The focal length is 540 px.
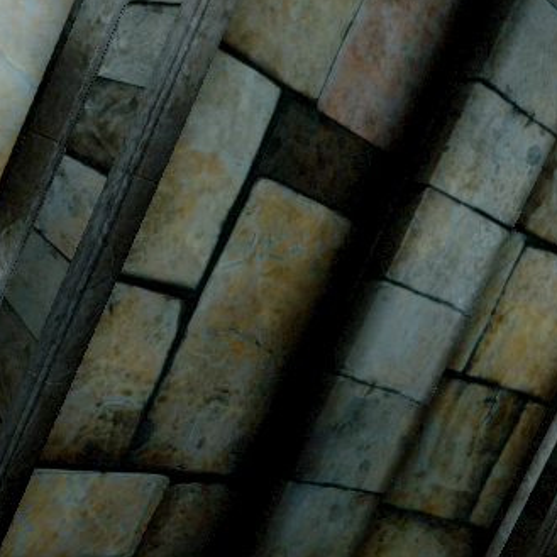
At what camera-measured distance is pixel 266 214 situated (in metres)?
1.69

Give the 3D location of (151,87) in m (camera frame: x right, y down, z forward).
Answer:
(-0.32, -0.48, 1.30)

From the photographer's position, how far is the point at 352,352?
1.94m

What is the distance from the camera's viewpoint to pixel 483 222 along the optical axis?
2042mm

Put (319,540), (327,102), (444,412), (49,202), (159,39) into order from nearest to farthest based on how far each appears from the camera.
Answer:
(159,39) < (49,202) < (327,102) < (319,540) < (444,412)

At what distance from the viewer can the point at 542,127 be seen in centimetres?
204

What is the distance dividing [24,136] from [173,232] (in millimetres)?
505

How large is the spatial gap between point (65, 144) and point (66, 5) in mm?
302

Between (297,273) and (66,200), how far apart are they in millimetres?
789

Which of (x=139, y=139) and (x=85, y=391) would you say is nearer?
(x=139, y=139)

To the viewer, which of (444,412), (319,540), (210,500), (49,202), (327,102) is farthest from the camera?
(444,412)

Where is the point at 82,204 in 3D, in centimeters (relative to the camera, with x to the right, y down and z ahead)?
(-52, -20, 137)

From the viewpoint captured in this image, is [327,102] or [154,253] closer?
[154,253]

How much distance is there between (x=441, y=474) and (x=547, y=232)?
114 cm

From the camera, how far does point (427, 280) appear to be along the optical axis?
6.56 feet

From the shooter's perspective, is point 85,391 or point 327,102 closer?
point 85,391

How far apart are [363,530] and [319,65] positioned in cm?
175

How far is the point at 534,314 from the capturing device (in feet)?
8.10

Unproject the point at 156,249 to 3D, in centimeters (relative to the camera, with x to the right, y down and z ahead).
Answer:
(-35, -8, 149)

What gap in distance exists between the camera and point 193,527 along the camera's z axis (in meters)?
1.98

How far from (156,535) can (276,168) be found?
1.30 meters

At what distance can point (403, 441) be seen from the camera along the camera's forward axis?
2192 millimetres

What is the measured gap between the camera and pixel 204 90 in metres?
1.40
